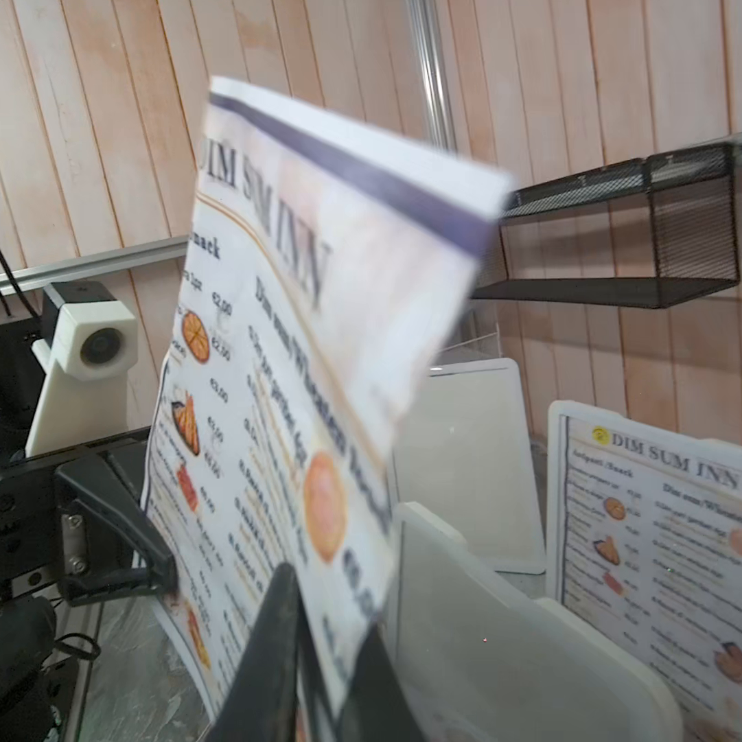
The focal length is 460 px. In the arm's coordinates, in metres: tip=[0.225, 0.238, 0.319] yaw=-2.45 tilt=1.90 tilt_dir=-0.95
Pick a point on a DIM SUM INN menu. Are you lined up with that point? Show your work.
DIM SUM INN menu: pixel (684, 523)
Going straight down, the gripper lands at: (320, 586)
Error right in the picture ~ 0.205 m
Error up in the picture ~ 0.187 m
Picture right, in the arm's axes = (cos(yaw), sin(yaw)) = (cos(-2.45), sin(-2.45)) = (-0.770, -0.638)
Picture up, in the arm's axes = (-sin(yaw), cos(yaw)) = (0.638, -0.770)
Move = error right * picture right + error up * picture up = 0.205 * (-0.770, -0.638) + 0.187 * (0.638, -0.770) = (-0.039, -0.275) m
Target = tip + move = (0.225, 0.238) + (-0.039, -0.275) = (0.186, -0.037) m
Length of the move = sqrt((-0.039)**2 + (-0.275)**2) = 0.278 m
Lined up (within 0.02 m)? 0.278 >= 0.02, so no
